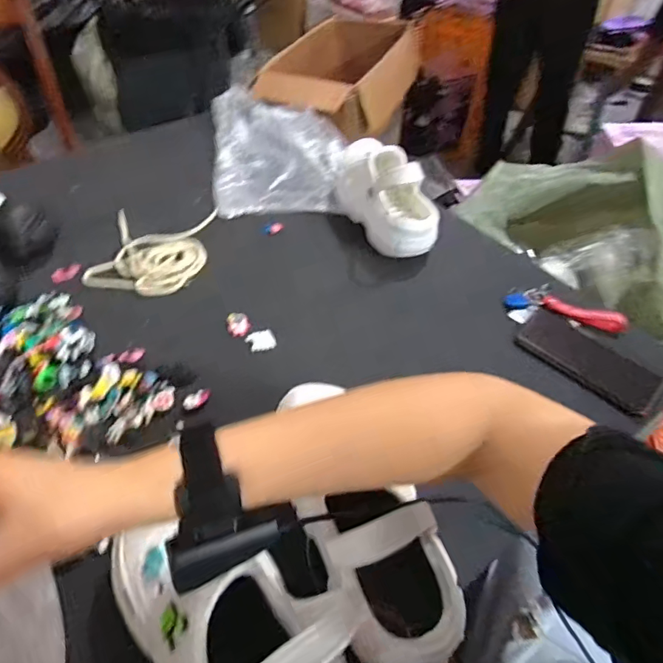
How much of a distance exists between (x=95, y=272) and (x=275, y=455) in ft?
1.792

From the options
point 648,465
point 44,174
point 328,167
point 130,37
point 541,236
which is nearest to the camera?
point 648,465

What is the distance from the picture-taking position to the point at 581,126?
224.9 centimetres

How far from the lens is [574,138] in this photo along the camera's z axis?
7.487ft

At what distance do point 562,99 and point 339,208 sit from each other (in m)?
2.087

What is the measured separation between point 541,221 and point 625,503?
82.8cm

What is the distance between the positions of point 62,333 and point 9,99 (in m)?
1.082

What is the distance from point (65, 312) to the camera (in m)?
0.622

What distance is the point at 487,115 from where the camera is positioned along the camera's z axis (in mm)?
2264

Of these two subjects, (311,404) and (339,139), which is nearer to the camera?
(311,404)

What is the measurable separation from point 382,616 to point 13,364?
508mm

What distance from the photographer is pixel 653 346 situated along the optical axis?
630mm

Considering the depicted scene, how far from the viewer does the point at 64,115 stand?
4.463 ft

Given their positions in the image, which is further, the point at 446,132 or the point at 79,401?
the point at 446,132

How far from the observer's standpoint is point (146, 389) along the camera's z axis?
55.4 centimetres

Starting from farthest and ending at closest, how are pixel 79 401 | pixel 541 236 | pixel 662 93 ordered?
1. pixel 662 93
2. pixel 541 236
3. pixel 79 401

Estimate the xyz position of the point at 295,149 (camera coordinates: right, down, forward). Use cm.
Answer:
(-7.1, -35.4, 91.9)

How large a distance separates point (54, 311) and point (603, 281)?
0.899 m

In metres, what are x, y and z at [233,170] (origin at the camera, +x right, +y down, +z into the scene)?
(-0.184, -0.298, 0.875)

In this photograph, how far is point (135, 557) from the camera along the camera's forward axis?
1.207 feet

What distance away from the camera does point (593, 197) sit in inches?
35.41

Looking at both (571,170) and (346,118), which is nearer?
(571,170)

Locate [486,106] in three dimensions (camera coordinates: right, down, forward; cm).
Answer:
(71.2, -104.1, 223.5)
